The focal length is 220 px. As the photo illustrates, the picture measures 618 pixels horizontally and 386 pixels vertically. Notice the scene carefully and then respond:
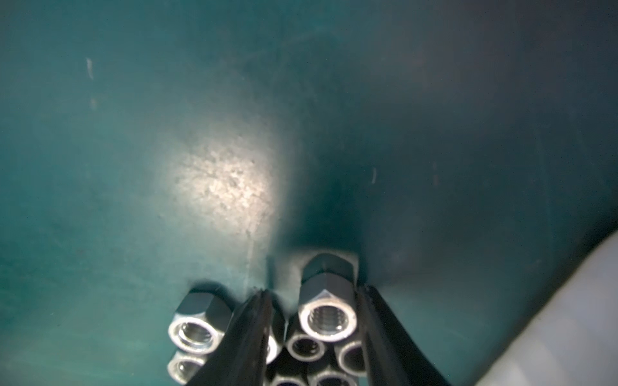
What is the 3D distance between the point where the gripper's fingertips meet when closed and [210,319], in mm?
44

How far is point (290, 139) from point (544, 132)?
0.083 meters

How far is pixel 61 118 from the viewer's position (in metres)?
0.075

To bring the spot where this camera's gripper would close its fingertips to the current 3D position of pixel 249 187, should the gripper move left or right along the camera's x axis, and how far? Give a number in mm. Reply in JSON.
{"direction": "left", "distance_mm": 22}

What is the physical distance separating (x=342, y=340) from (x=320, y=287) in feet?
0.086

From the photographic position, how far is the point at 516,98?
0.221 ft

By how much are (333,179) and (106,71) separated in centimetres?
8.2

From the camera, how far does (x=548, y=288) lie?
3.59 inches

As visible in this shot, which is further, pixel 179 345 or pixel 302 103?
pixel 179 345

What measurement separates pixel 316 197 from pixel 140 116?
0.067m

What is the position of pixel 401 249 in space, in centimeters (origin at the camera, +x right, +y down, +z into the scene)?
(3.8, 2.3, 8.8)

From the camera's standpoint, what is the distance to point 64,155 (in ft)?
0.264

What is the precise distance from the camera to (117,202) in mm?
86

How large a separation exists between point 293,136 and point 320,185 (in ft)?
0.063

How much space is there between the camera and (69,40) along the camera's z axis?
6.7 centimetres

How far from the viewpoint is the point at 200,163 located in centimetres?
7.9

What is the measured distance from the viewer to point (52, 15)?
6.5cm

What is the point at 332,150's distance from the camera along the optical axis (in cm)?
7.6

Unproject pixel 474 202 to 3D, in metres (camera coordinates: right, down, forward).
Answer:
(0.062, 0.005, 0.080)

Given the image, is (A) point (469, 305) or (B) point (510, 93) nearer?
(B) point (510, 93)

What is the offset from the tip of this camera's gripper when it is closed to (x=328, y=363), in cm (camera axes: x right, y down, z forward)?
(0.9, 2.2, 0.1)

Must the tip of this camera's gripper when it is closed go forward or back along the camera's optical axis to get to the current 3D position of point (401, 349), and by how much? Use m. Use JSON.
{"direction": "back", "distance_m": 0.029}

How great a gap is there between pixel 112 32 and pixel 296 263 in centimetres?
9.6

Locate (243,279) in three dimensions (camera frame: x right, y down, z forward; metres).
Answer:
(-0.029, 0.038, 0.097)
